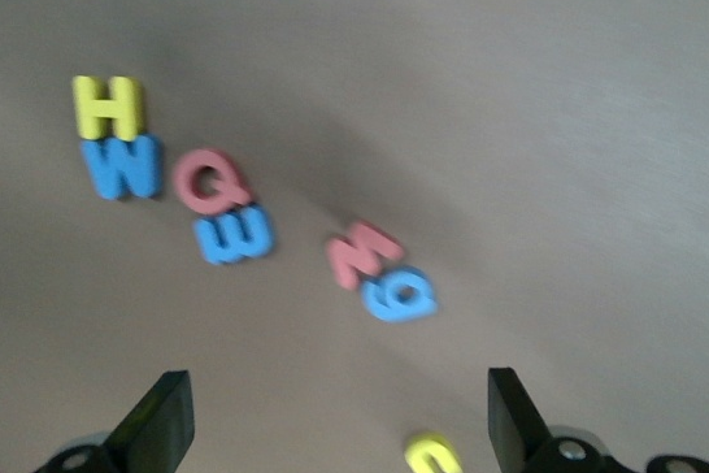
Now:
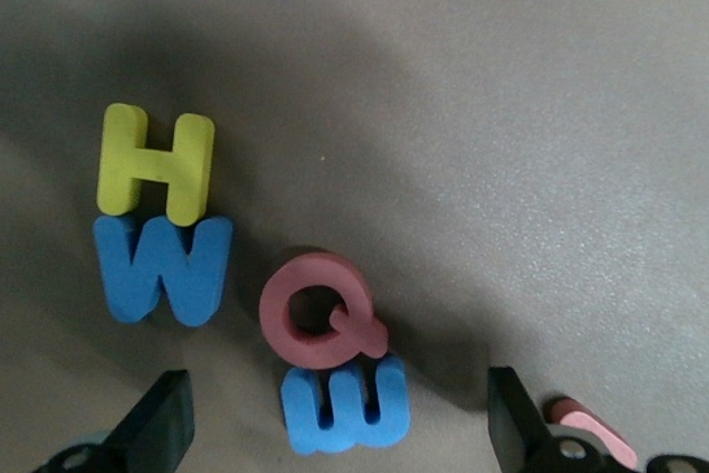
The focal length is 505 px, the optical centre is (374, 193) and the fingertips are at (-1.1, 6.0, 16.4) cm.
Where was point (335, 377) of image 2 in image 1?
[223, 217]
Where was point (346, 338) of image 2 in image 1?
[223, 194]
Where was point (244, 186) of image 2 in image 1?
[162, 113]
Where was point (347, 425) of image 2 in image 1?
[234, 245]
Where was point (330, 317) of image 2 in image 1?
[213, 183]
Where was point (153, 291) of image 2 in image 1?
[118, 179]
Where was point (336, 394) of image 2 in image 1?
[225, 227]
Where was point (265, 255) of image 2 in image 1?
[179, 152]
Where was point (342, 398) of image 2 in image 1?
[229, 229]
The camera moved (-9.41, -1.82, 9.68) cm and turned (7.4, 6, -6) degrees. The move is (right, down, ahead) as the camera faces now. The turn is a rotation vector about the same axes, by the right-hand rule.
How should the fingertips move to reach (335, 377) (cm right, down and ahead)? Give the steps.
In image 1: (223, 217)
Lens distortion: small
Corrected for the turn = (223, 217) rotated by (-7.4, -6, 6) degrees = (156, 266)
Parallax in x = 156 − 335 = -179 px
Pixels from centre = 156 − 374 = -218 px
Depth = (focal length × move right − pixels from centre × move ahead) ÷ parallax = (505 × (-9.41) − (-218) × 9.68) ÷ (-179) = (-4752.05 − (-2110.24)) ÷ (-179) = -2641.81 ÷ (-179) = 14.8 cm
Right of the camera = (x − centre x) × depth ÷ focal length = (335 − 374) × 14.8 ÷ 505 = -1.1 cm
Down from the camera = (y − centre y) × depth ÷ focal length = (377 − 193) × 14.8 ÷ 505 = 5.4 cm
From the fingertips = (right, down, depth) − fingertips = (-1.1, 5.4, 14.8) − (-1.1, 6.0, 16.4) = (0.0, -0.6, -1.6) cm
Would the fingertips close on that exact spot? yes
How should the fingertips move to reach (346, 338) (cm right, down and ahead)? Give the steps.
In image 1: (223, 194)
Lens distortion: small
Corrected for the turn = (223, 194) rotated by (-7.4, -6, 6) degrees = (159, 241)
Parallax in x = 159 − 346 = -187 px
Pixels from centre = 159 − 374 = -215 px
Depth = (focal length × move right − pixels from centre × move ahead) ÷ parallax = (505 × (-9.41) − (-215) × 9.68) ÷ (-187) = (-4752.05 − (-2081.2)) ÷ (-187) = -2670.85 ÷ (-187) = 14.3 cm
Right of the camera = (x − centre x) × depth ÷ focal length = (346 − 374) × 14.3 ÷ 505 = -0.8 cm
Down from the camera = (y − centre y) × depth ÷ focal length = (338 − 193) × 14.3 ÷ 505 = 4.1 cm
From the fingertips = (right, down, depth) − fingertips = (-0.8, 4.1, 14.3) − (-1.1, 6.0, 16.4) = (0.3, -1.9, -2.1) cm
Would the fingertips close on that exact spot? no
